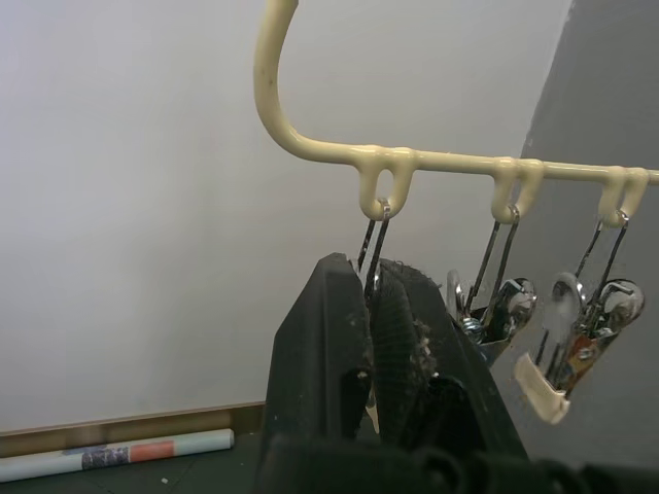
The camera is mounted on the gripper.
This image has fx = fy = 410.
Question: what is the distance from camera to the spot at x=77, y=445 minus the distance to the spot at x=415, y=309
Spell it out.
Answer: Sixty-seven centimetres.

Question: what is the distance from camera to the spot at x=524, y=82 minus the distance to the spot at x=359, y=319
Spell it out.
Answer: Fifty-seven centimetres.

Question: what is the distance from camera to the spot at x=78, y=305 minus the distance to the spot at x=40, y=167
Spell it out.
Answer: Ten centimetres.

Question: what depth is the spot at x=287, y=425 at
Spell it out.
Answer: Six centimetres.

